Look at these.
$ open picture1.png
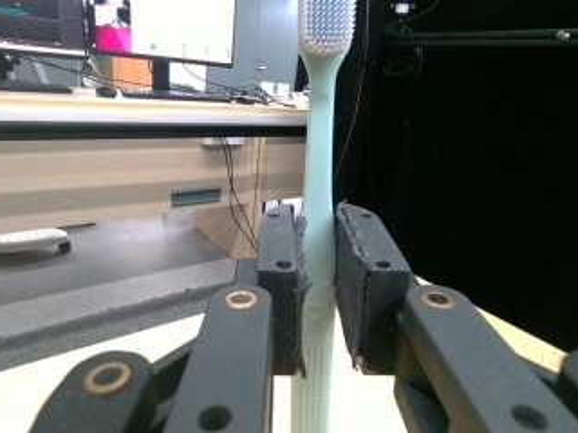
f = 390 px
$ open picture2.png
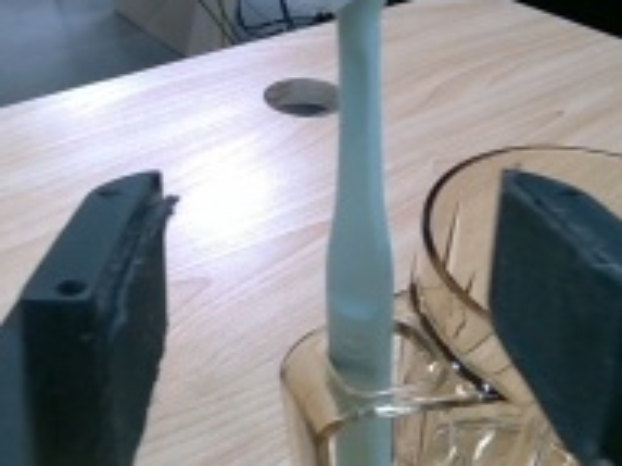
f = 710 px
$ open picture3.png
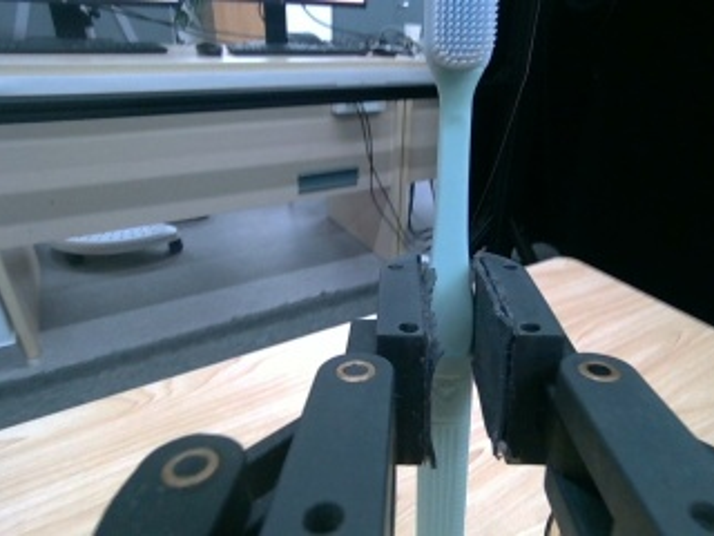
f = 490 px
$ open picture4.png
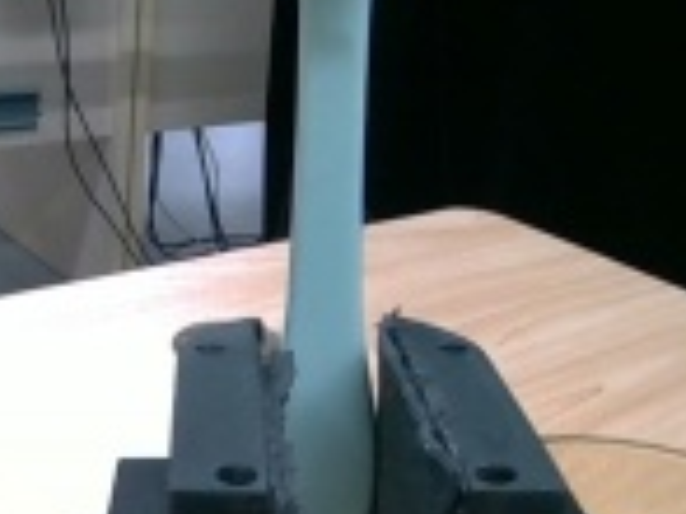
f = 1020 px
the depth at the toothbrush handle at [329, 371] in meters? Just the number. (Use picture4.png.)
0.10
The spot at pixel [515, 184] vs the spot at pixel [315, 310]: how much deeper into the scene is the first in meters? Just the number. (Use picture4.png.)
1.51
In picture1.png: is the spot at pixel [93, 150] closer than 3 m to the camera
yep
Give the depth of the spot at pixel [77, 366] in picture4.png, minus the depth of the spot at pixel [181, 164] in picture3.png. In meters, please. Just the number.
-1.01
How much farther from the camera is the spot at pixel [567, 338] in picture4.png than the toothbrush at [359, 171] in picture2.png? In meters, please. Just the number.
0.35
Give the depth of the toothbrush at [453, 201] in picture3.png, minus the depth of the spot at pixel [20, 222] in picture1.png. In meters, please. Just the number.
-1.15
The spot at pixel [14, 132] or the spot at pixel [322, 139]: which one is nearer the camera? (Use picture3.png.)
spot at pixel [14, 132]
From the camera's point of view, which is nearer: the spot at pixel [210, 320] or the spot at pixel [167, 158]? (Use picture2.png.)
spot at pixel [210, 320]
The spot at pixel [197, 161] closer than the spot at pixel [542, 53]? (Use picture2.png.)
yep
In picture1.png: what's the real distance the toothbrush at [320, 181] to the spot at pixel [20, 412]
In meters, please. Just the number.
0.34
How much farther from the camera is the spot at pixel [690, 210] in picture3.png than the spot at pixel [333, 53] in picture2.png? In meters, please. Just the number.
0.67
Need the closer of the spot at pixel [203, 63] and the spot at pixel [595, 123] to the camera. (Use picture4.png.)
spot at pixel [595, 123]
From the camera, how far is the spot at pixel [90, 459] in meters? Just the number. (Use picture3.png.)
0.34
